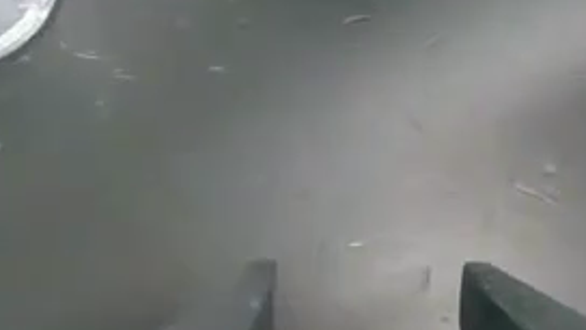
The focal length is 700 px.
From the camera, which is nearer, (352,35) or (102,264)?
(102,264)

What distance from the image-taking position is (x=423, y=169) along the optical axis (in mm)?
202

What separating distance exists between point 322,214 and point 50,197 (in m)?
0.073

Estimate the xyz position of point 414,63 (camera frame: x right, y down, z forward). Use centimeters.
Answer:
(3.7, -3.0, 20.9)

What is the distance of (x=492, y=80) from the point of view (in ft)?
0.693

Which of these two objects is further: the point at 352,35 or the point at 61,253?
the point at 352,35

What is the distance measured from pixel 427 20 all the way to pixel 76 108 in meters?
0.106

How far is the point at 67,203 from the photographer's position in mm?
186

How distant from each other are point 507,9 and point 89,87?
0.128 metres

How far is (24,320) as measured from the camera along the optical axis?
179 mm

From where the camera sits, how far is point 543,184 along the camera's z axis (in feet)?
0.678

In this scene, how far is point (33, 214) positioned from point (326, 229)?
0.257 ft

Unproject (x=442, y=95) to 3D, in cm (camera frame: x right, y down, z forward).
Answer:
(4.5, -2.1, 20.8)

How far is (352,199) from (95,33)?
0.281ft

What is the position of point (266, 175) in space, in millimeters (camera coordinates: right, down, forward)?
(-7, 3, 195)

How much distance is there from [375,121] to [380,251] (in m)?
0.037

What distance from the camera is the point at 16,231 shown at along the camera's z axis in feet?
0.599

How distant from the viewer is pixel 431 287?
196 millimetres

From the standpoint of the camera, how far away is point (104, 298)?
182 mm

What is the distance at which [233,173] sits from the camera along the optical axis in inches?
7.64
